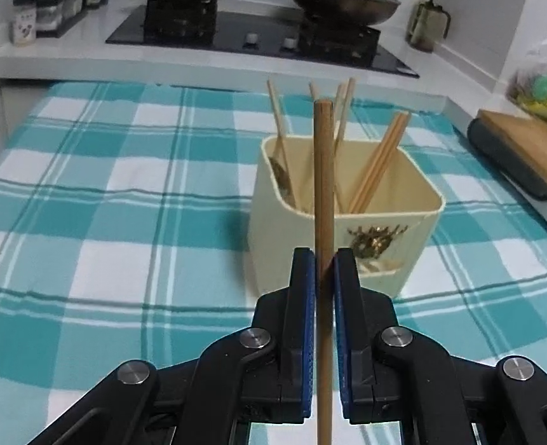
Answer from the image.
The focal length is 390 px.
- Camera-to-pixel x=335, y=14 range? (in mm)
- around 850 mm
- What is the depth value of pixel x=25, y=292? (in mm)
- around 323 mm
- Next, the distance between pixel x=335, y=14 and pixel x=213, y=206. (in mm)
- around 651 mm
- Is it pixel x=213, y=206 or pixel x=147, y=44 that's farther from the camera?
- pixel x=147, y=44
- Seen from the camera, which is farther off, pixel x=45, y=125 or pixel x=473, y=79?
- pixel x=473, y=79
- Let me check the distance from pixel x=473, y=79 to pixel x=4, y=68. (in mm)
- around 1198 mm
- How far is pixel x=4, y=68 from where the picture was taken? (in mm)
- around 612 mm
